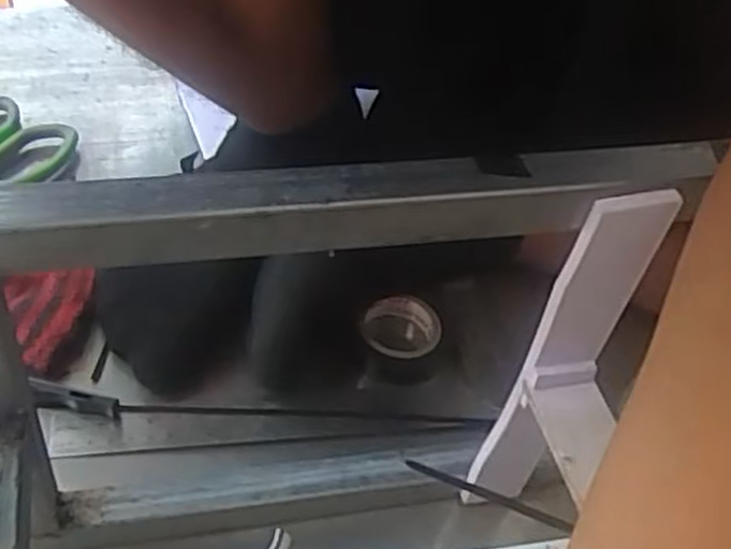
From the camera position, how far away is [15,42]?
2.016ft

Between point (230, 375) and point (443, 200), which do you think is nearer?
point (443, 200)

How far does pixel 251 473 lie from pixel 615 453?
0.729 feet

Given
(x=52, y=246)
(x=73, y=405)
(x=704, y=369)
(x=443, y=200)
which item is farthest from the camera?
(x=73, y=405)

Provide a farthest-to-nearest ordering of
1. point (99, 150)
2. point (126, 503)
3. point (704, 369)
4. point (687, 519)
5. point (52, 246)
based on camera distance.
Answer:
point (99, 150) → point (126, 503) → point (52, 246) → point (704, 369) → point (687, 519)

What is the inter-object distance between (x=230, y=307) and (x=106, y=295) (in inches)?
2.73

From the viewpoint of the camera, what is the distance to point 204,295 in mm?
451

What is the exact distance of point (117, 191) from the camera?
237 millimetres

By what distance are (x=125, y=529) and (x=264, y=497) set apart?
64 mm

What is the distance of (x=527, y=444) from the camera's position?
37.8 centimetres

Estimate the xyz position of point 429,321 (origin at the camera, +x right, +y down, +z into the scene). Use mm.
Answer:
(35, 27, 472)

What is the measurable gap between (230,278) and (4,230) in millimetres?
242

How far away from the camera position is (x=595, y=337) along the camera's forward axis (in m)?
0.326

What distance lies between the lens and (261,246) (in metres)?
0.249

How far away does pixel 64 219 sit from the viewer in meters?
0.226

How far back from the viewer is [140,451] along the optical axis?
0.402 metres

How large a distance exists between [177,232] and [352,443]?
0.209 m

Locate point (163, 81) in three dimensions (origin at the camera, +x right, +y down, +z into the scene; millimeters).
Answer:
(-154, -148, 604)

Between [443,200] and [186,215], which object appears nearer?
[186,215]

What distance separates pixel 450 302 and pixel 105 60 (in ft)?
1.104

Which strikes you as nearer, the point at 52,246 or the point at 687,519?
the point at 687,519

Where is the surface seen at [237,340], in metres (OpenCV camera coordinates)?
(-0.071, 0.036, 0.448)

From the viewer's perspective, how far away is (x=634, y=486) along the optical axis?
19.4cm
